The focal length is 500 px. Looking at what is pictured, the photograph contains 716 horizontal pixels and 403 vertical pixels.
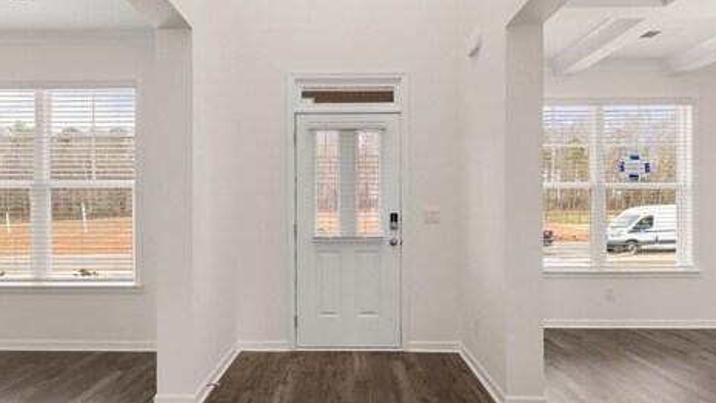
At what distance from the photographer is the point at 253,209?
4.46 metres

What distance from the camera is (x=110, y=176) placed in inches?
177

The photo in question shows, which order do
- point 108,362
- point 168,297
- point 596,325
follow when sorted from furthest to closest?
1. point 596,325
2. point 108,362
3. point 168,297

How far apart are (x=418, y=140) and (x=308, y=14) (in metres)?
1.51

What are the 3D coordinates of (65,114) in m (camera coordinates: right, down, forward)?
(-2.69, -0.80, 4.48)

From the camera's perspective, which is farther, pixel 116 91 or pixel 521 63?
pixel 116 91

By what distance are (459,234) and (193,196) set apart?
2.38 m

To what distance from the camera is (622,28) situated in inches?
163

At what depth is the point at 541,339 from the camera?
3.17 metres

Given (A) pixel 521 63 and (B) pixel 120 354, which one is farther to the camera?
(B) pixel 120 354

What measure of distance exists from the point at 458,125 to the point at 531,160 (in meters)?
1.40

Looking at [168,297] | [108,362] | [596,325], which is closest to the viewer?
[168,297]

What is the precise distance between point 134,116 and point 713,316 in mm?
6223

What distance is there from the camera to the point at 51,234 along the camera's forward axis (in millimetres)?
4509

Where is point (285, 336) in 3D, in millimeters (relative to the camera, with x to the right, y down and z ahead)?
(-655, 1211, 4445)

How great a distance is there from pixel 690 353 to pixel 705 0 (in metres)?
2.92

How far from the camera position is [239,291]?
4424 millimetres

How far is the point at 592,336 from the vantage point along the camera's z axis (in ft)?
16.4

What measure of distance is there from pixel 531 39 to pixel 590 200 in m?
2.92

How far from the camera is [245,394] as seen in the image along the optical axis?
11.0 ft

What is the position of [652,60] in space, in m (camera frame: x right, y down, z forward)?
(3.14, -1.51, 5.42)

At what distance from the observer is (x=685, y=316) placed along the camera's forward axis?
540 cm

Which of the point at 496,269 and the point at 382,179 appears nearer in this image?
the point at 496,269
